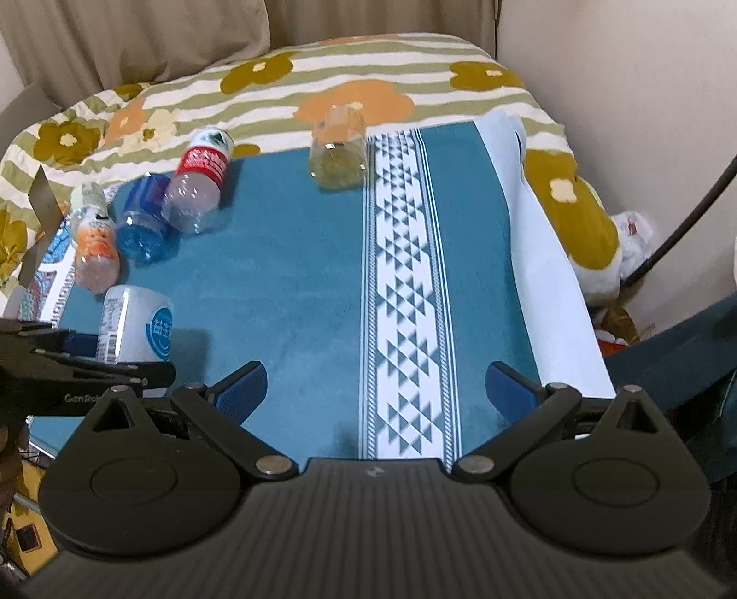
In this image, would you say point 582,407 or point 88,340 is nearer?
point 582,407

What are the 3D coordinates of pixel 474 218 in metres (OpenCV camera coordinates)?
(0.096, -0.062, 0.314)

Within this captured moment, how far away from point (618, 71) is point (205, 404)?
902 millimetres

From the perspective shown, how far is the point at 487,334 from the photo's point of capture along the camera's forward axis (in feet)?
0.828

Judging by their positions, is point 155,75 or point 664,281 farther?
point 155,75

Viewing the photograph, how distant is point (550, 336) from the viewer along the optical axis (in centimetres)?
19.8

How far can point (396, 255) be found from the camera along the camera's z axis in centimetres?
30.0

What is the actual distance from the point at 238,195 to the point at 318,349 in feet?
0.701

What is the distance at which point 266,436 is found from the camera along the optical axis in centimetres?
22.7

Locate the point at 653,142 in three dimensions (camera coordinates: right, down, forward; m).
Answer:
(0.578, -0.291, 0.487)

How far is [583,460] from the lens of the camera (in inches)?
1.97

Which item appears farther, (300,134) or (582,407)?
(300,134)

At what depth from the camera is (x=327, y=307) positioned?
280 millimetres

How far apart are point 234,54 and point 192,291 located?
1282 mm

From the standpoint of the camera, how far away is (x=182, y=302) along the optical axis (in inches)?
11.64

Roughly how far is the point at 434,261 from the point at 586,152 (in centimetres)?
77.0

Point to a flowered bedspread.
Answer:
(323, 79)

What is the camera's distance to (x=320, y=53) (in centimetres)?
93.2

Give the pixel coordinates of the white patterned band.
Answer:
[406, 286]
